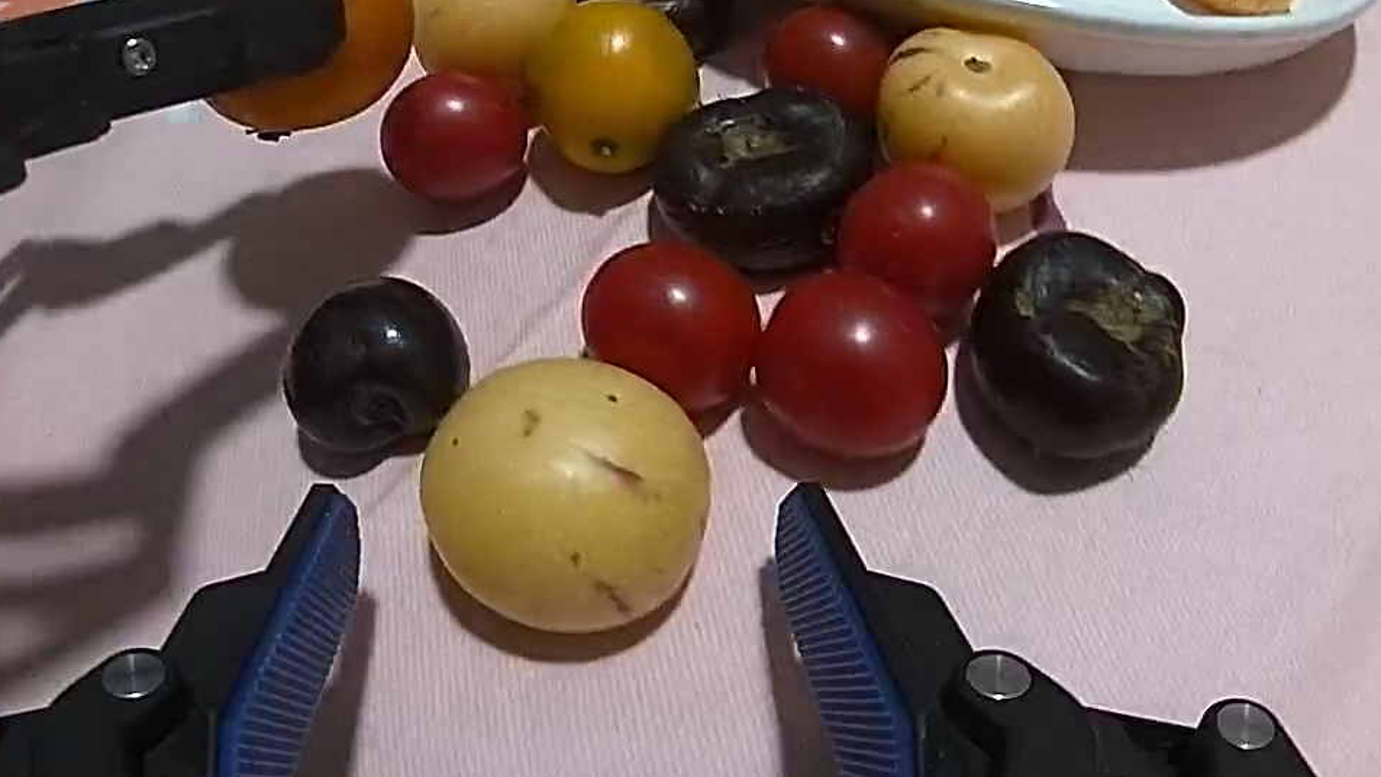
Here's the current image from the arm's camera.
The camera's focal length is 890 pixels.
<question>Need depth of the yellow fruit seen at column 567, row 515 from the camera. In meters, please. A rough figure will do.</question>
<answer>0.11 meters</answer>
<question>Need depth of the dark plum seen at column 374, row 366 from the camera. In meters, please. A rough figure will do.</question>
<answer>0.15 meters</answer>
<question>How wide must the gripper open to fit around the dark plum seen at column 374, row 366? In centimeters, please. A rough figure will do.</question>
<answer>3 centimeters</answer>
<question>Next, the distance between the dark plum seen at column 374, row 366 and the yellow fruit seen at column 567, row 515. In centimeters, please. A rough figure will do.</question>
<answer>5 centimeters</answer>
